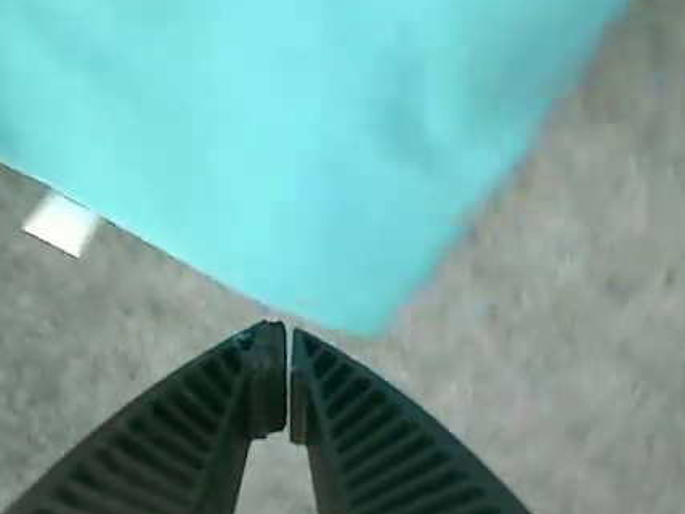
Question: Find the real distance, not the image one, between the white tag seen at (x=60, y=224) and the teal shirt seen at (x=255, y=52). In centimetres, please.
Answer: Just about 7.8cm.

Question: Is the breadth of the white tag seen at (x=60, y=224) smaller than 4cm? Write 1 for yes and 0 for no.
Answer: 1

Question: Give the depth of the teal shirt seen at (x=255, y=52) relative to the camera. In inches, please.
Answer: It's roughly 7.6in from the lens.

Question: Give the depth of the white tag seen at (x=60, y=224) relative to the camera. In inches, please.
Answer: The depth is 8.4in.

